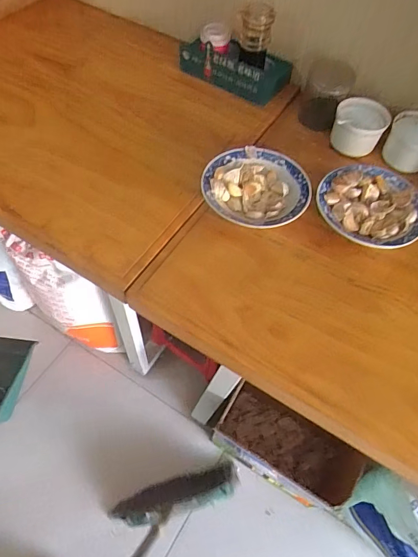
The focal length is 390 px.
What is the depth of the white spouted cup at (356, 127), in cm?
73.9
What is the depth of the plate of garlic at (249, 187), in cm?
64.1
